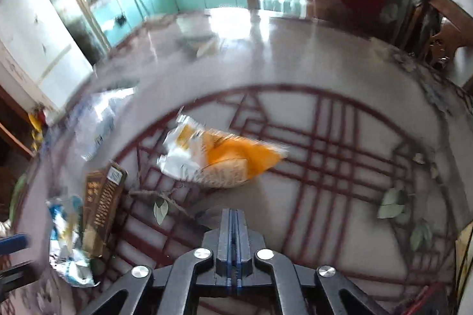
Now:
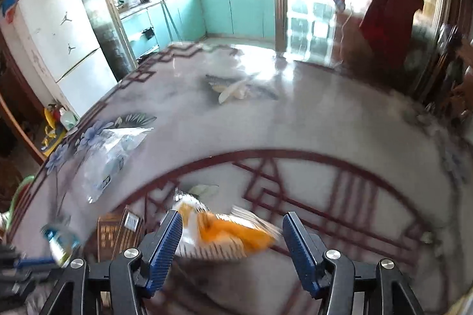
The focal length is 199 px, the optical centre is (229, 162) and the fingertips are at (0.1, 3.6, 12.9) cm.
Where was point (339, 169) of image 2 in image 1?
[319, 97]
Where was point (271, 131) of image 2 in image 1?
[251, 72]
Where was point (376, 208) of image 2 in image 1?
[361, 129]
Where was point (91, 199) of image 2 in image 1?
[87, 158]
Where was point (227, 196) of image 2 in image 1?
[216, 128]
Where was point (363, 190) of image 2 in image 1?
[346, 114]
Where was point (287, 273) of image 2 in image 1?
[286, 192]
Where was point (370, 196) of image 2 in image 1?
[354, 119]
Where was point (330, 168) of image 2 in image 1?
[311, 96]
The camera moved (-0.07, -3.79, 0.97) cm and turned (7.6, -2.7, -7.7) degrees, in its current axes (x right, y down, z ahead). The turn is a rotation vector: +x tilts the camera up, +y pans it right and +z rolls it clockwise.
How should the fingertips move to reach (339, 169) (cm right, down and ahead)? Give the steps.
Match in image 1: (319, 97)
Lens distortion: too large to triangulate
Estimated depth ≈ 18.1 cm
Right of the camera ≈ 11.2 cm
Down from the camera ≈ 0.7 cm
From the fingertips = (right, down, depth) − fingertips = (11.2, 0.7, 18.1) − (0.1, 3.6, 12.9) = (11.1, -2.9, 5.2) cm
Between the fingers? no
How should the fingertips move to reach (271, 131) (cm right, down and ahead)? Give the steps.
Match in image 1: (251, 72)
Lens distortion: too large to triangulate
Estimated depth ≈ 21.8 cm
Right of the camera = (x − centre x) × depth ÷ focal length = (271 − 229) × 21.8 ÷ 199 = 4.6 cm
Down from the camera = (y − centre y) × depth ÷ focal length = (131 − 162) × 21.8 ÷ 199 = -3.4 cm
From the fingertips = (right, down, depth) − fingertips = (4.6, -3.4, 21.8) − (0.1, 3.6, 12.9) = (4.5, -7.0, 8.9) cm
Between the fingers? no
